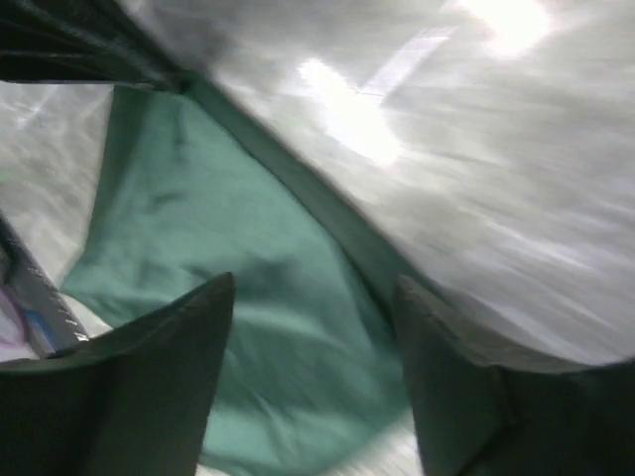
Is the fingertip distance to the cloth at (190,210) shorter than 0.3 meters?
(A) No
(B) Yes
B
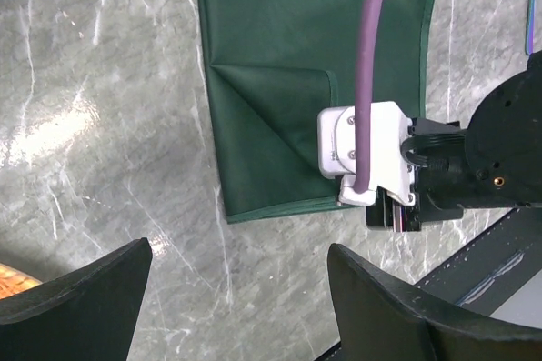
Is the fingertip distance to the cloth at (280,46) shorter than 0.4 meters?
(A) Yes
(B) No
A
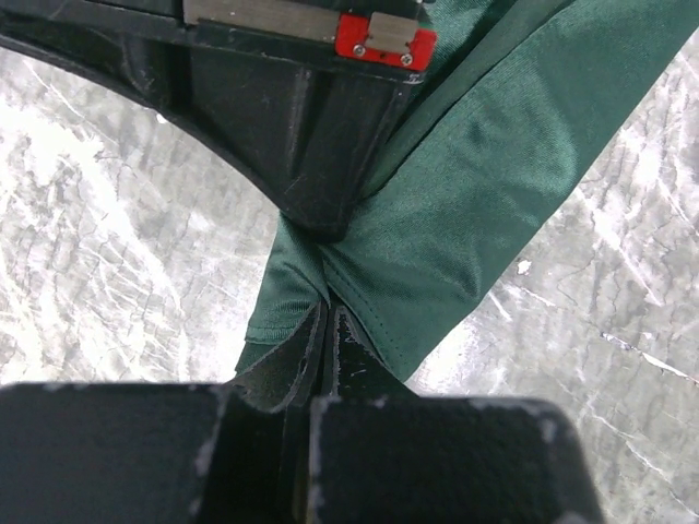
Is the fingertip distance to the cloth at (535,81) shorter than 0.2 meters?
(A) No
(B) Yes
B
